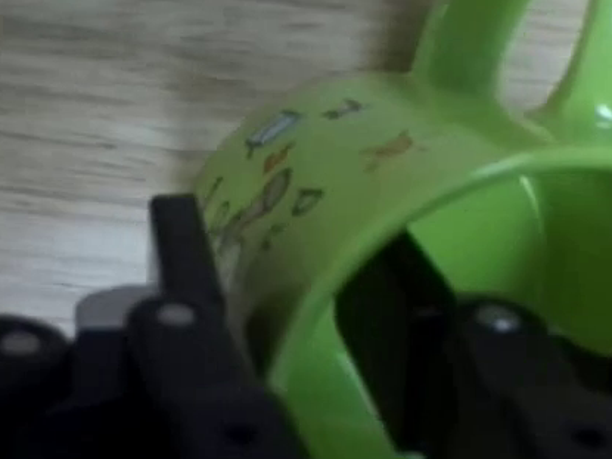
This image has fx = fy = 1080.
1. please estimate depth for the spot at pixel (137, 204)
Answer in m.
0.234 metres
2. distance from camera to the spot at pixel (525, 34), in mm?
243 millimetres
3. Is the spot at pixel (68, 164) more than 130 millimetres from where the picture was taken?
yes
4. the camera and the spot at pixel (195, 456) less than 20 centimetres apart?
yes
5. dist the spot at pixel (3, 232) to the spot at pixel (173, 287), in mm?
104 millimetres
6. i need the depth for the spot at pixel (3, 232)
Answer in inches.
9.0 inches
